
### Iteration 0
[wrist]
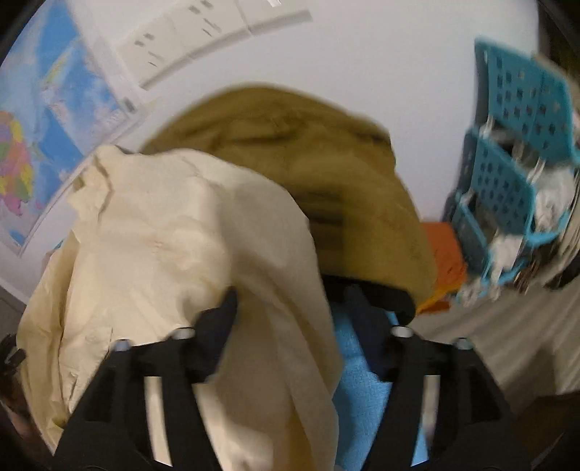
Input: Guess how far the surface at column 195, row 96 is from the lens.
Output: 0.262 m.

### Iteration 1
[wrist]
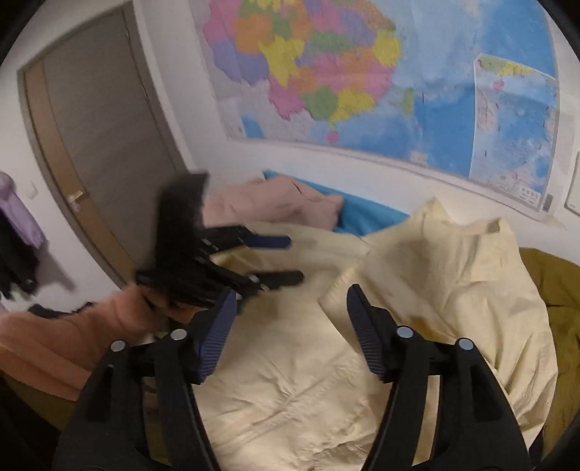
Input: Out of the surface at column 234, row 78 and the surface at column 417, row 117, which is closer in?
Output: The surface at column 417, row 117.
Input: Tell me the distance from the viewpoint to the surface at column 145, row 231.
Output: 1.312 m.
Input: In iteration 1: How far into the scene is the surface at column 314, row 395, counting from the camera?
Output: 0.287 m.
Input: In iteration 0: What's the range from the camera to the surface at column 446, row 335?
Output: 0.595 m.
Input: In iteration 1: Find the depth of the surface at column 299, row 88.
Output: 0.424 m.
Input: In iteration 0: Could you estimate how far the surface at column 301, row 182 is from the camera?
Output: 0.179 m.
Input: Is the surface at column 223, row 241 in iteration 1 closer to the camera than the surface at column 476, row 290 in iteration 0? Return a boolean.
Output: True
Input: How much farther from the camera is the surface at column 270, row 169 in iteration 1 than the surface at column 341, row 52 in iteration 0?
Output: 0.483 m.
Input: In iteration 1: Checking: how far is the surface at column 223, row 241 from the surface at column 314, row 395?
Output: 0.274 m.
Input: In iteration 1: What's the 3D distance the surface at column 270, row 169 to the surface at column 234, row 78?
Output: 0.335 m.
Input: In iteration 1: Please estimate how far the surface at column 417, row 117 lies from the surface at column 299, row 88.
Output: 0.274 m.
